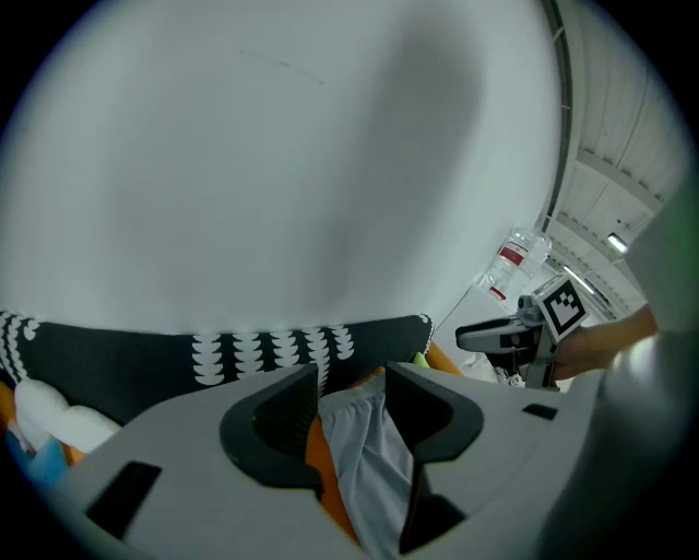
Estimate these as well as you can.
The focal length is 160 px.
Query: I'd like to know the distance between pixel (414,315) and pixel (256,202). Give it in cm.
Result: 59.6
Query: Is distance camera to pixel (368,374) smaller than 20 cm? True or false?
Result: False.
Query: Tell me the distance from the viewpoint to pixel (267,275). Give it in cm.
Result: 22.5
